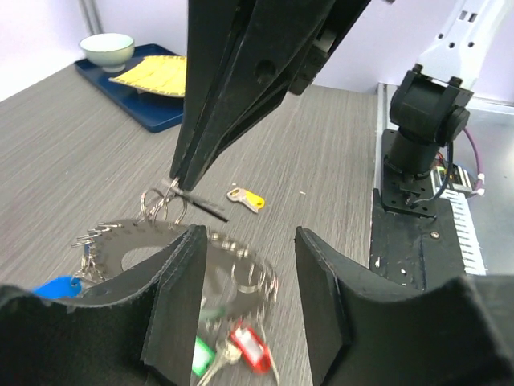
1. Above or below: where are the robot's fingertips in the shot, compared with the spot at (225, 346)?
above
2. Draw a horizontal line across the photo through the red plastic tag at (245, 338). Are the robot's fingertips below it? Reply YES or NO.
NO
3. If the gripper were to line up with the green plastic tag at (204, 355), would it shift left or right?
left
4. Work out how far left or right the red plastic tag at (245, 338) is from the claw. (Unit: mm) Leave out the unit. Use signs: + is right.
-8
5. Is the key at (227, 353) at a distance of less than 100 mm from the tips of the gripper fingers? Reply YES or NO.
NO
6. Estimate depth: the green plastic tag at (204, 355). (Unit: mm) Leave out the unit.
277
